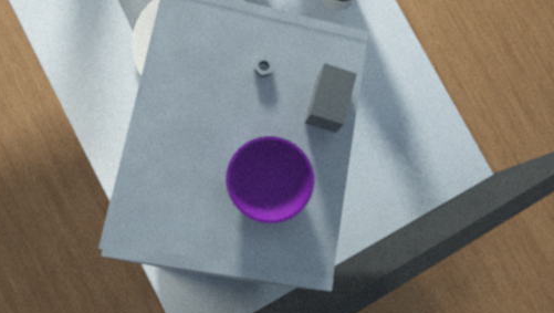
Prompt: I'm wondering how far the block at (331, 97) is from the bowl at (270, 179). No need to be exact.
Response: 9 cm

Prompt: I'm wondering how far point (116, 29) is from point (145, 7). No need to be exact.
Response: 7 cm

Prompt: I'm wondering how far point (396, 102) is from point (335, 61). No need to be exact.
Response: 64 cm

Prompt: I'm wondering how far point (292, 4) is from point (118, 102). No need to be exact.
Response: 40 cm

